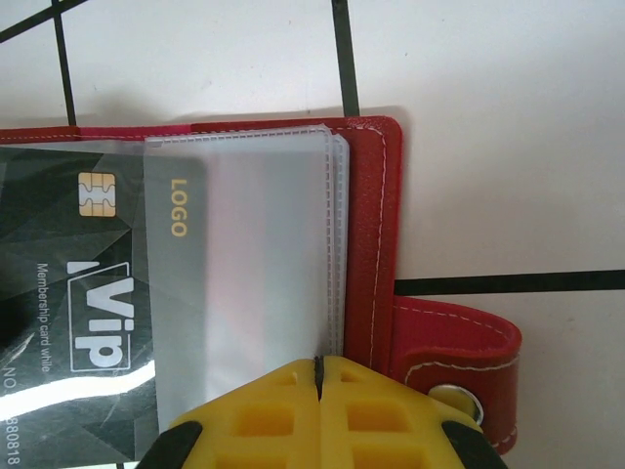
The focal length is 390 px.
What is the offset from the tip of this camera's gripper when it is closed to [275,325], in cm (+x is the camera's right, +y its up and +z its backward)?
(-1.1, 1.3, -0.4)

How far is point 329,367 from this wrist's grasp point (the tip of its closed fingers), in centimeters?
1.2

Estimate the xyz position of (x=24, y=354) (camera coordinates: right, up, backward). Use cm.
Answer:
(-7.7, -3.1, -10.2)

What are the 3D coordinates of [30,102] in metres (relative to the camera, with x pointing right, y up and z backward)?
(-0.105, 0.051, -0.142)

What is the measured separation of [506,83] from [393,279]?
0.160ft

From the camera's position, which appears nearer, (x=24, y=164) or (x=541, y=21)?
(x=541, y=21)

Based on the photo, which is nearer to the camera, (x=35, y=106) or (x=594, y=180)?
(x=594, y=180)

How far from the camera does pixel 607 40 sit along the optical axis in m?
0.073

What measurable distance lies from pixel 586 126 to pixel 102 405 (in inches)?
5.26

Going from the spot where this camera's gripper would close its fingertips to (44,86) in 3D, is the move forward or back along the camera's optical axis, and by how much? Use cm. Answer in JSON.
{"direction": "forward", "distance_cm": 4.5}

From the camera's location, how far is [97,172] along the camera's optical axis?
97 millimetres

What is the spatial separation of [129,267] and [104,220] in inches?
0.53

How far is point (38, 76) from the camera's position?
13.9cm

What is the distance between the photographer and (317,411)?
66 mm

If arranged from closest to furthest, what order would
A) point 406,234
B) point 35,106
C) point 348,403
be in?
1. point 348,403
2. point 406,234
3. point 35,106

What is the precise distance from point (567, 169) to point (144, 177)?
0.096m

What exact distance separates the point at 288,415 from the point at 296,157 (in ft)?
0.181

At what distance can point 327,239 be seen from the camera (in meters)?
0.091

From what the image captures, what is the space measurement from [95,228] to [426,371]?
0.284ft

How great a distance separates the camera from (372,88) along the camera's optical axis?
92mm

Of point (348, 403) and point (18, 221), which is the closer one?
point (348, 403)

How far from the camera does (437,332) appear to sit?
0.286 feet

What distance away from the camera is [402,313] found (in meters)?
0.091

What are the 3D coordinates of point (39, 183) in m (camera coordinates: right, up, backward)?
(-0.070, 0.014, -0.098)

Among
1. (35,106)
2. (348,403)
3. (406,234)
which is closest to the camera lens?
(348,403)

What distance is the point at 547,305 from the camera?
0.081 metres

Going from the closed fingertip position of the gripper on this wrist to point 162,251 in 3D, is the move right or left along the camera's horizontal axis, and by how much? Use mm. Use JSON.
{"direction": "left", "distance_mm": 41}
